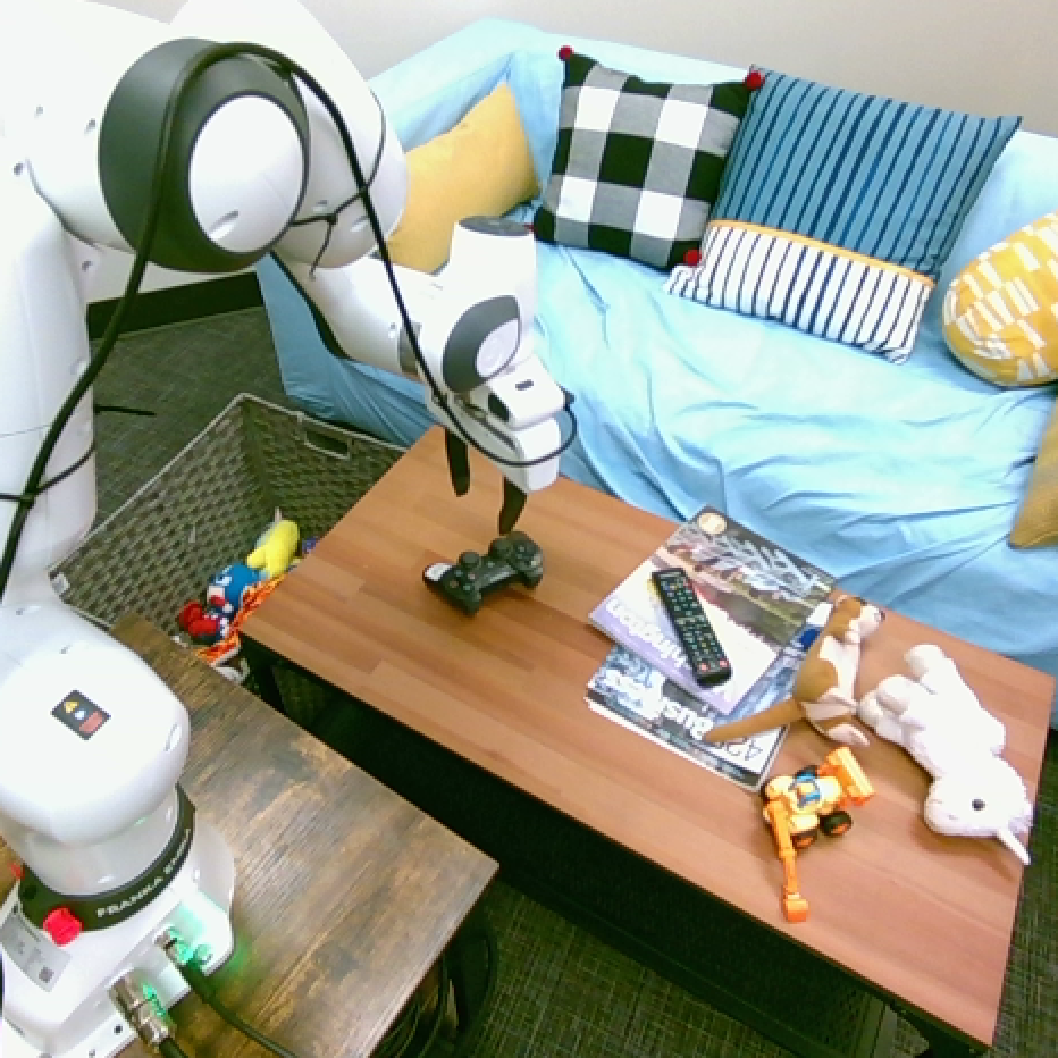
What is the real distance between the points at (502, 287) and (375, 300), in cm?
11.8
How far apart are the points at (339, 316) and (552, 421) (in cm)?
24.2
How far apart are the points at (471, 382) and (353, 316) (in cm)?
12.5
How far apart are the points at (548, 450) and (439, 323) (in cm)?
19.9
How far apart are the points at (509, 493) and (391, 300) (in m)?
0.275
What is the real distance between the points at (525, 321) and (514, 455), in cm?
14.2
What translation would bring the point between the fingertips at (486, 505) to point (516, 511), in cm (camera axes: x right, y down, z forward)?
3.3, 0.8, -4.7
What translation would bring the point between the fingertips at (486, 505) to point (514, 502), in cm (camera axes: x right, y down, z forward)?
3.0, -0.2, -6.5
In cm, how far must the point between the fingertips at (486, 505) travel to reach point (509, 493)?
8.2
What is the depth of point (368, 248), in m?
0.636
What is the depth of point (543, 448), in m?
0.946
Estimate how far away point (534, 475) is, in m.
0.957
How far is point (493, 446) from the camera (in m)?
0.998
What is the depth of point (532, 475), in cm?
95.6
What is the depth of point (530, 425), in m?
0.935
